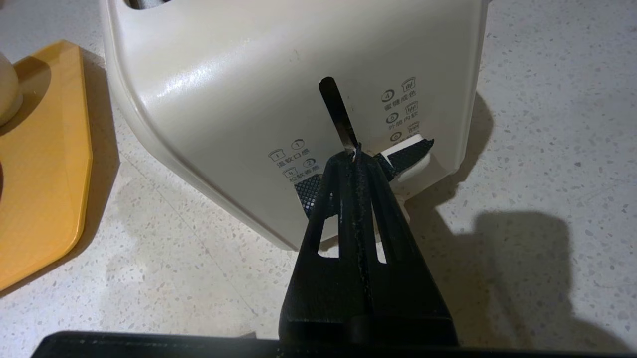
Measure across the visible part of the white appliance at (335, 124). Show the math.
Physical size ≈ 13.4 cm
Endpoints: (129, 124), (469, 124)
Size in the image = 469 − 129 = 340 px
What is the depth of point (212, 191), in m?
0.121
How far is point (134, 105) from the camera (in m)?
0.096
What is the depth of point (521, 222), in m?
0.204
